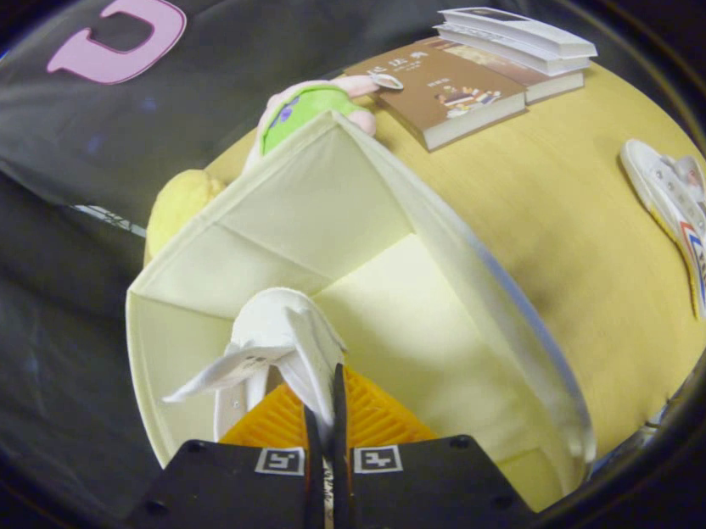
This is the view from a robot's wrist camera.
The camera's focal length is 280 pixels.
> Quick one: depth of the spot at (270, 258)?
0.195 m
> Estimate the distance from the camera to the spot at (146, 226).
0.729 m
> How far does the camera sit from the spot at (498, 159)?
0.260 m
> How far away from the viewer does the spot at (156, 340) sit?
0.159 m
> Is the spot at (423, 130) in excess of 0.15 m from the lens?
Yes
> Please report the distance between the lens and the spot at (533, 170).
0.240 m
> camera to the spot at (446, 92) distance pls
0.269 m
